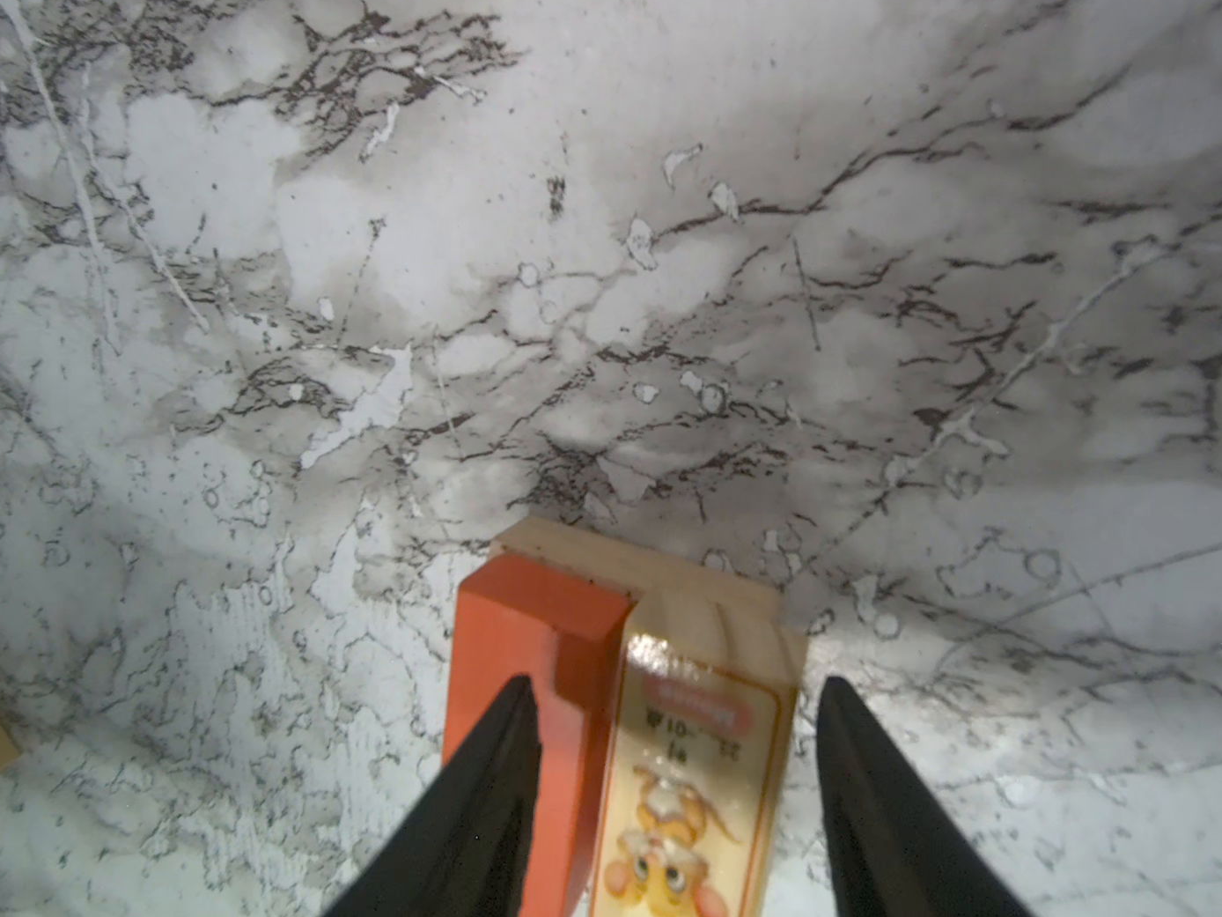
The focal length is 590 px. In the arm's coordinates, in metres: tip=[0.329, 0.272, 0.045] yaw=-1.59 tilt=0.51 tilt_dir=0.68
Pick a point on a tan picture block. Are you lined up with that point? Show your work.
Tan picture block: pixel (701, 782)
Spot straight below the gripper: (675, 710)
Error right in the picture ~ 0.004 m
Error up in the picture ~ -0.011 m
Picture right, in the arm's axes = (cos(yaw), sin(yaw)) = (cos(-1.59), sin(-1.59)) = (-0.019, -1.000)
Picture up, in the arm's axes = (-sin(yaw), cos(yaw)) = (1.000, -0.019)
Move = error right * picture right + error up * picture up = 0.004 * (-0.019, -1.000) + (-0.011) * (1.000, -0.019) = (-0.011, -0.004) m
Target = tip + move = (0.329, 0.272) + (-0.011, -0.004) = (0.318, 0.268) m
Distance to move = sqrt((-0.011)**2 + (-0.004)**2) = 0.012 m
Lined up (within 0.02 m)? 0.012 < 0.02, so yes
